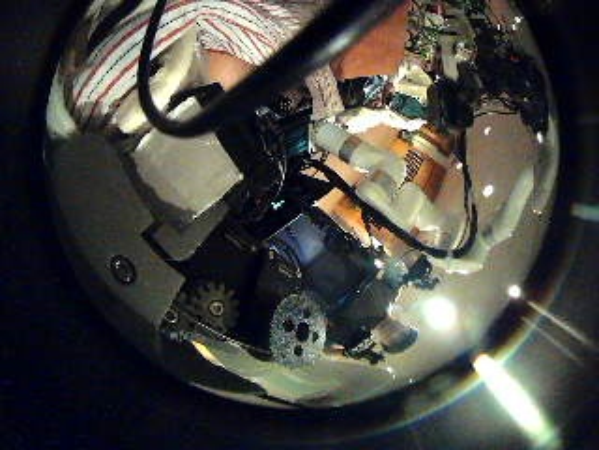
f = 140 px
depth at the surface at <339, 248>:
61.1 centimeters.
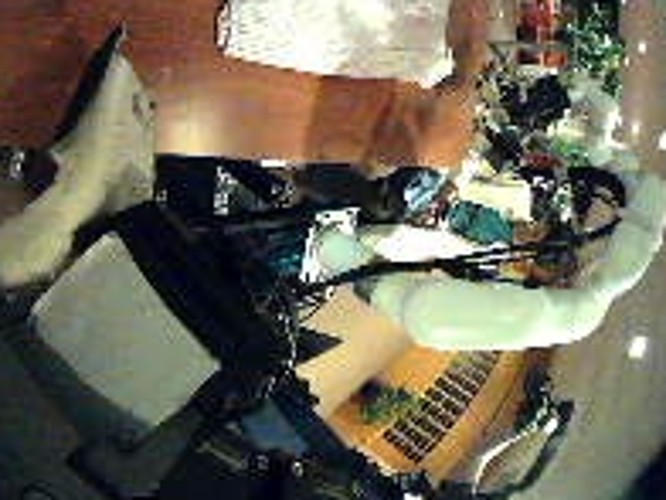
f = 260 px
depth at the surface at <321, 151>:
36.8 centimeters.
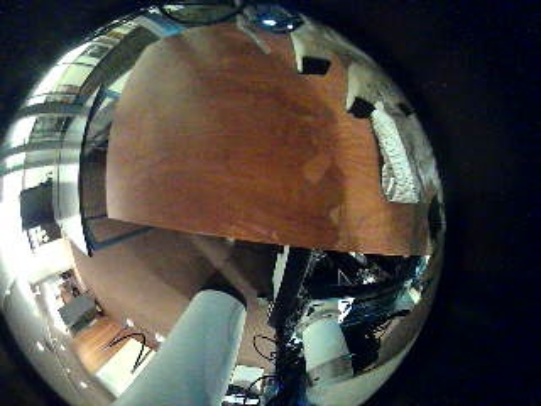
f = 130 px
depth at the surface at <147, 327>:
184.0 centimeters.
